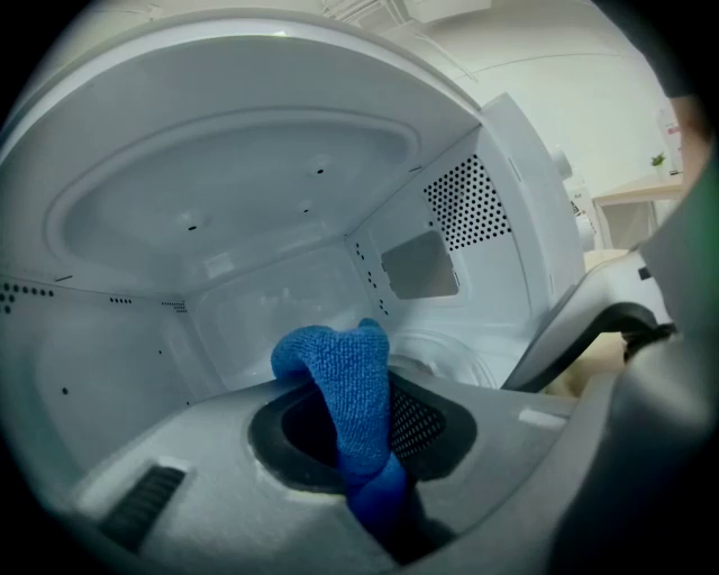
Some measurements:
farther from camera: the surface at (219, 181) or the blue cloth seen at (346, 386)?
the surface at (219, 181)
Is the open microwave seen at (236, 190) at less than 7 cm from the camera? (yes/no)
no
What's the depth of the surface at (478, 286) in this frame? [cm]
13.9 cm
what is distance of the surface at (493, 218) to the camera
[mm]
106 mm
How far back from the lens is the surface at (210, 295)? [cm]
20.5 cm
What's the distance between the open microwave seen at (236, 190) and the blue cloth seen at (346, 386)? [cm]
14.8 cm
